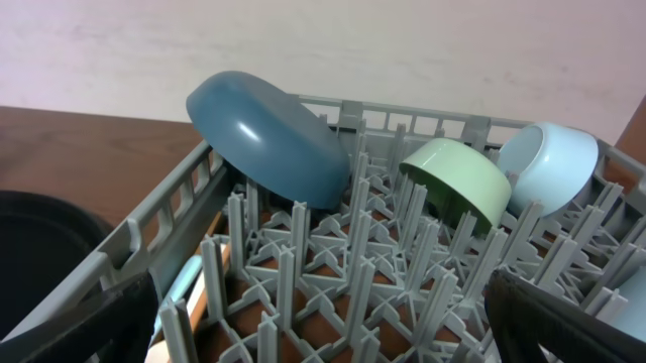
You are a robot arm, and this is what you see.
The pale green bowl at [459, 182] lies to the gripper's right.
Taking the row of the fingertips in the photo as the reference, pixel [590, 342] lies below it.
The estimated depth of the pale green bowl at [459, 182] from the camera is 29.5 centimeters.
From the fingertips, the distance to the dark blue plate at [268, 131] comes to 20.8 centimeters.
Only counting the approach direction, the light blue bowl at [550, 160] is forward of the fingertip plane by 24.7 centimeters.
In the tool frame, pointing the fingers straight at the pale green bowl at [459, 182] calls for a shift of 12.5 centimeters to the right and 5.3 centimeters down.
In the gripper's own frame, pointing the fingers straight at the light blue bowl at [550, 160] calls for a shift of 23.9 centimeters to the right and 5.1 centimeters down.
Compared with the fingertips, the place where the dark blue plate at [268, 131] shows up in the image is higher.
